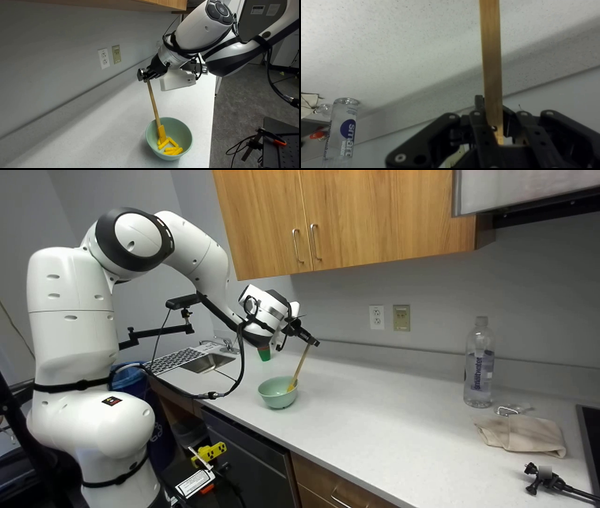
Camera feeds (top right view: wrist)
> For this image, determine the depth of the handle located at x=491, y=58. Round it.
Looks like 12 cm.
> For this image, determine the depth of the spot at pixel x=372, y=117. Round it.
Looks like 71 cm.
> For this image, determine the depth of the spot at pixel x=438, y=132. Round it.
Looks like 10 cm.
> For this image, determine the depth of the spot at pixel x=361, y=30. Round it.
Looks like 34 cm.
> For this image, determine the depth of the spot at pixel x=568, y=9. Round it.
Looks like 37 cm.
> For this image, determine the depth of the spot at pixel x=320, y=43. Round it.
Looks like 36 cm.
